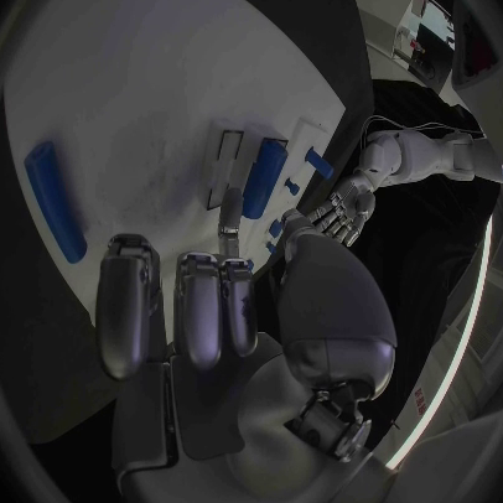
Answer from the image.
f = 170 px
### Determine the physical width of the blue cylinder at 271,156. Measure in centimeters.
roughly 2.3 centimeters

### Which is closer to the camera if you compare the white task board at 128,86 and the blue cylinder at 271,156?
the white task board

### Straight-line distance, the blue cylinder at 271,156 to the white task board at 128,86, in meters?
roughly 0.104 meters

